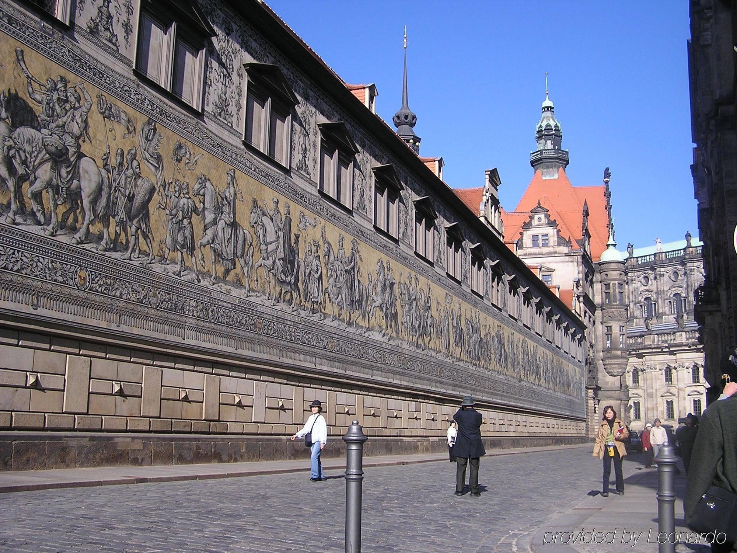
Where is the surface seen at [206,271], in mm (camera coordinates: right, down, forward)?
(-2955, -91, 14898)

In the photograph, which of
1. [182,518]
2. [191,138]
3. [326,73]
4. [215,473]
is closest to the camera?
[182,518]

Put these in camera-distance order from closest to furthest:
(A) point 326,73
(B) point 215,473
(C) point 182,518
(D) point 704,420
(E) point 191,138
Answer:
1. (D) point 704,420
2. (C) point 182,518
3. (B) point 215,473
4. (E) point 191,138
5. (A) point 326,73

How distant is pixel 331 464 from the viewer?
17.2 metres

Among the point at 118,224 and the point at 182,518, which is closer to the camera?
the point at 182,518

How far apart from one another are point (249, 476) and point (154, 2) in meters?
8.33

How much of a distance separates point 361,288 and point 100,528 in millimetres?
15712

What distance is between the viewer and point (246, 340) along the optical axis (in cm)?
1609

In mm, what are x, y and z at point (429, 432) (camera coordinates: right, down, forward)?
(2063, 5279, 27562)

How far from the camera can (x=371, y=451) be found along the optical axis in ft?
73.6

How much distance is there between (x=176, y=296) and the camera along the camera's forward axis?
14.0 meters

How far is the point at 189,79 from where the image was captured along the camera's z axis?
15445 mm

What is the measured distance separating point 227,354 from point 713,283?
23.0 meters

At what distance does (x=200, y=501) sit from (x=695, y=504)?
6181 mm

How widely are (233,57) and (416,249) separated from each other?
1229cm

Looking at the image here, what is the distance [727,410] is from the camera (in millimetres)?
3973

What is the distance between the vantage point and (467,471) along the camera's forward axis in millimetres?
18703

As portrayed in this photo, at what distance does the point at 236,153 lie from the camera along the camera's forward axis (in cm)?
1655

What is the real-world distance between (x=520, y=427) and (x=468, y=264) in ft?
40.5

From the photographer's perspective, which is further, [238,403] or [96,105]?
[238,403]

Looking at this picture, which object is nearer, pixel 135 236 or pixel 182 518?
pixel 182 518

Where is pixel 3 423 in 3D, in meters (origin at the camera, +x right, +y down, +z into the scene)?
(-4.66, 1.87, 10.42)

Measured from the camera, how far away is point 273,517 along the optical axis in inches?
319
